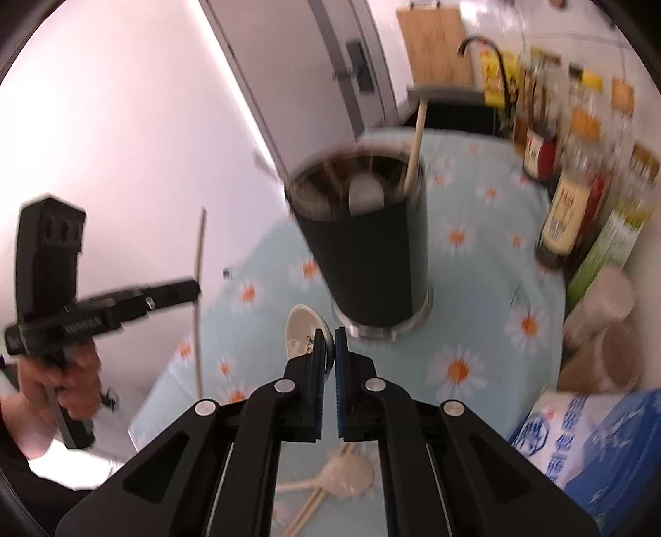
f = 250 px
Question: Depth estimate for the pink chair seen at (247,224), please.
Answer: There isn't a pink chair in this view.

